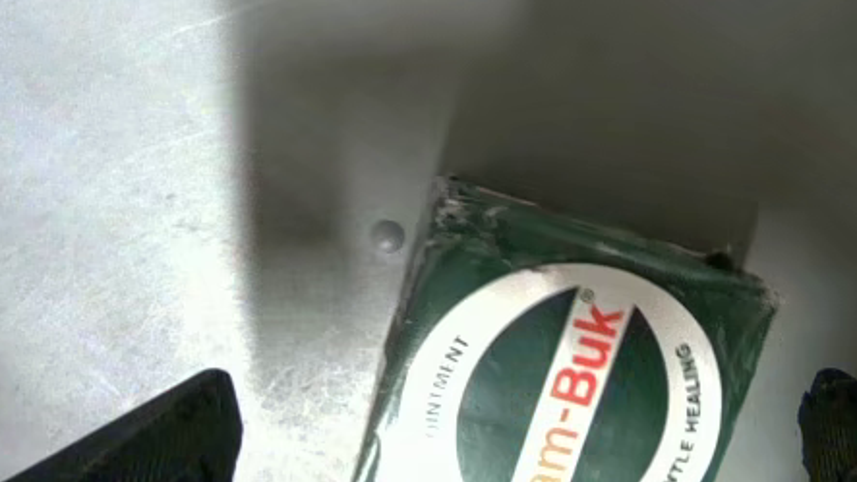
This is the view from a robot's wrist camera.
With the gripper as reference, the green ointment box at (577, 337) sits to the right.
